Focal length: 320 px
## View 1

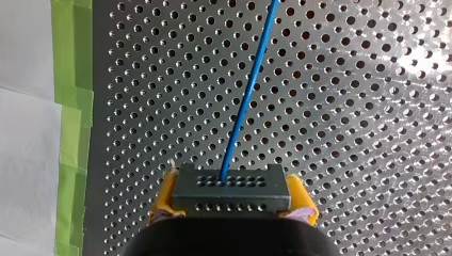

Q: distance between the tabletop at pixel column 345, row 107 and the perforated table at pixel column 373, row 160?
7.1 cm
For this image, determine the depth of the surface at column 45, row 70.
38.9 cm
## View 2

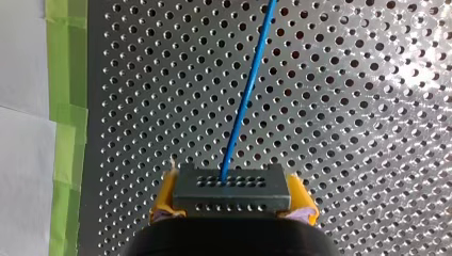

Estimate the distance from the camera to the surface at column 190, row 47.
35.2 cm
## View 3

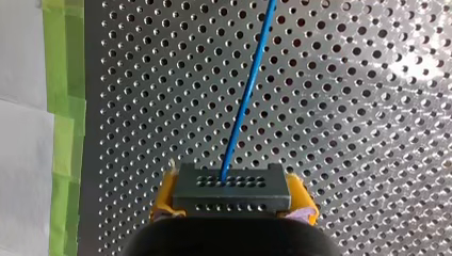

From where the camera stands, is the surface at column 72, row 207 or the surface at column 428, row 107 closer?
the surface at column 428, row 107
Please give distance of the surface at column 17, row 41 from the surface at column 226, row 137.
27.0 cm
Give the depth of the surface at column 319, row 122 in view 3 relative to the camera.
35.5 cm
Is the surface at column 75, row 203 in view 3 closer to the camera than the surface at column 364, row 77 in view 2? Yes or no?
no
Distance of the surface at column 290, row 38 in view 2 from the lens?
33.4 cm
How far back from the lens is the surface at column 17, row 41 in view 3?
37.8 cm
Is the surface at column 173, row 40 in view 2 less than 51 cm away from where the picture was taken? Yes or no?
yes
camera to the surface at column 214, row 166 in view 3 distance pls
38.7 cm
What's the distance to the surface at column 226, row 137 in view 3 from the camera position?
37.2 cm
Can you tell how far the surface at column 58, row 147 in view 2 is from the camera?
41.3 cm
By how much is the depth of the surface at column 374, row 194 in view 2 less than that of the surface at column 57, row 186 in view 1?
7.1 cm
